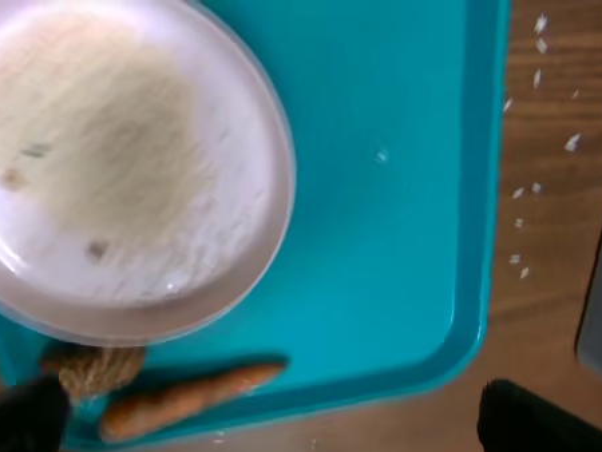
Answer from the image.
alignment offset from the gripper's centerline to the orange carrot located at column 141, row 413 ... left 8.4 centimetres, down 14.7 centimetres
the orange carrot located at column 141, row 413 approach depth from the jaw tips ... 12.8 centimetres
